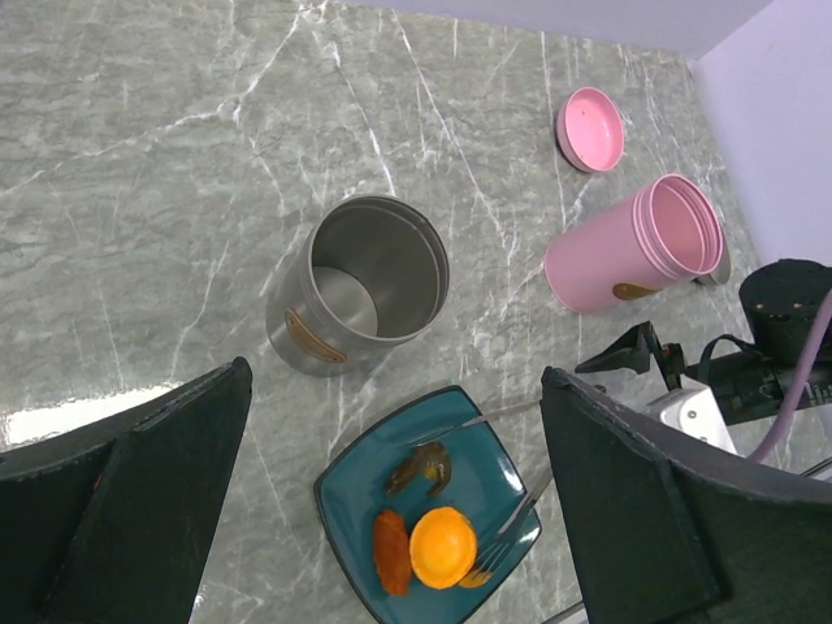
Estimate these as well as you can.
Input: For a two-finger grasp, how wide is the pink can seen at (657, 239)?
A) 5.7 centimeters
B) 16.3 centimeters
C) 9.6 centimeters
D) 3.3 centimeters
Output: C) 9.6 centimeters
Input: Between the plate seen at (486, 488) and the grey metal can seen at (362, 289), what's the distance?
A) 16.1 centimeters
B) 22.6 centimeters
Output: B) 22.6 centimeters
Input: How far does the camera sit from the plate seen at (486, 488)?
A) 49.0 centimeters
B) 31.9 centimeters
Output: A) 49.0 centimeters
